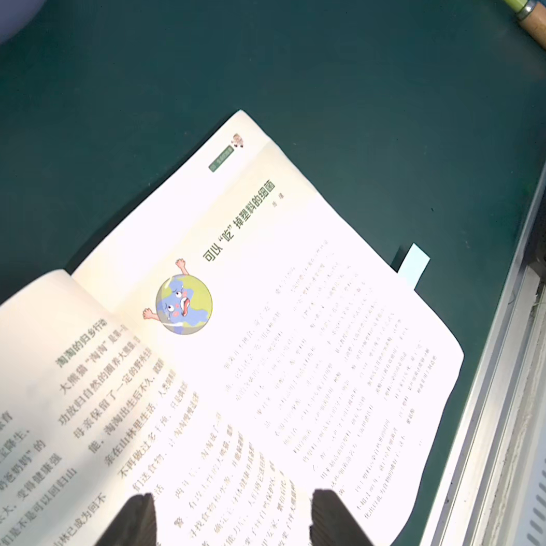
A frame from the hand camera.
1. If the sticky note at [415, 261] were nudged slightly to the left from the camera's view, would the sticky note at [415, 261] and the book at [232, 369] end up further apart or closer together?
closer together
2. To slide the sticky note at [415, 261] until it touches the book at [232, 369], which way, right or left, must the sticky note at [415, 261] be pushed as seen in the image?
left
